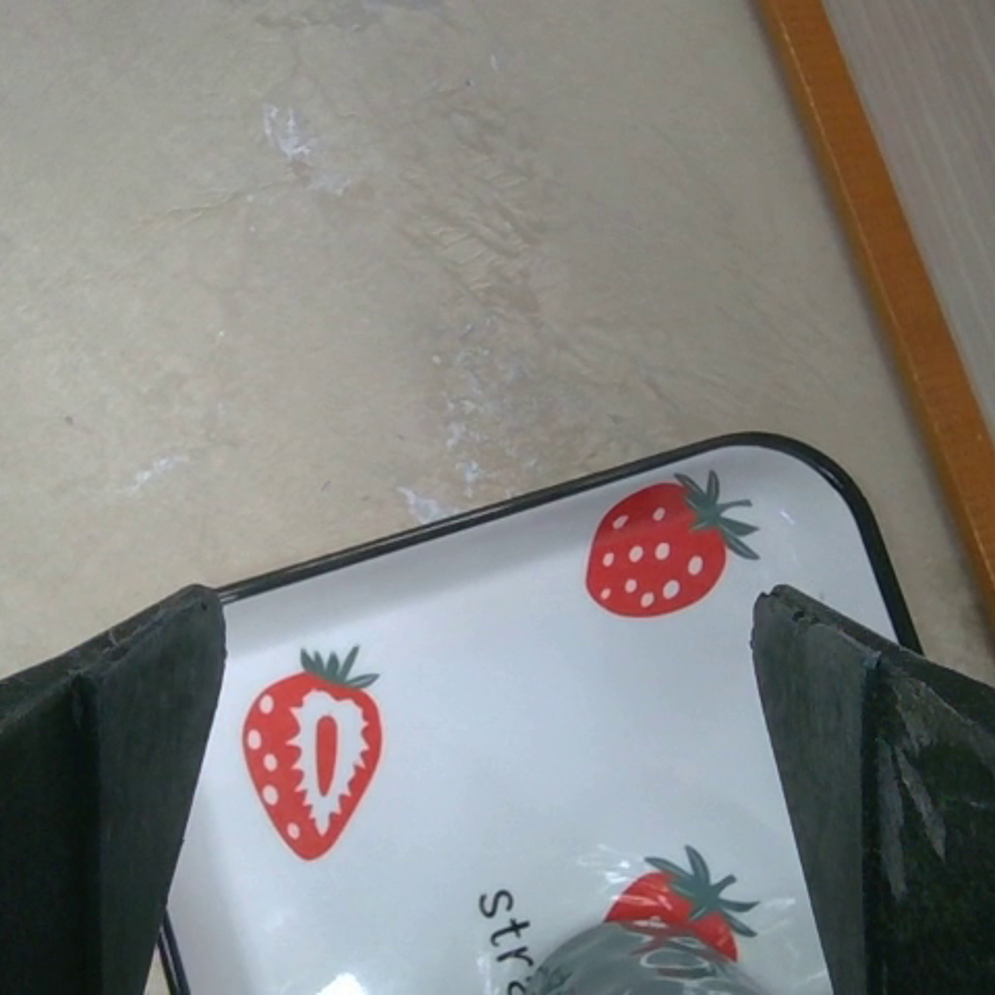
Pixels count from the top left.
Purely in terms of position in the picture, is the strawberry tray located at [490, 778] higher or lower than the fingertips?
Lower.

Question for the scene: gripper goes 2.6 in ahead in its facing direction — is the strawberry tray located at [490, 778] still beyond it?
No.

